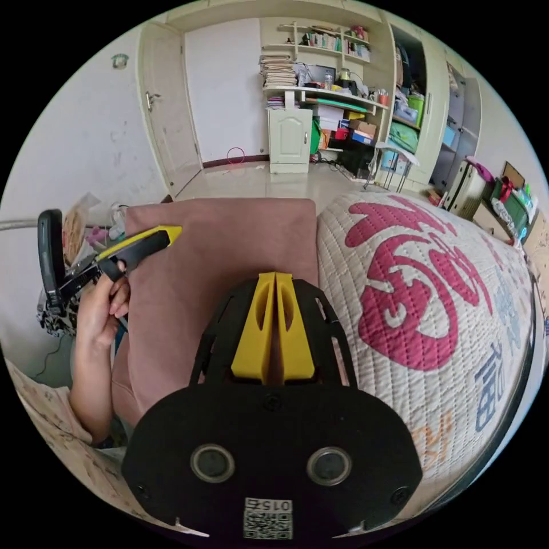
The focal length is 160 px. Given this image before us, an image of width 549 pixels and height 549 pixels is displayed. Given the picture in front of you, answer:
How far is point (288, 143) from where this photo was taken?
5.480 feet

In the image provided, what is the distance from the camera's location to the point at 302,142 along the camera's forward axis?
165.3cm
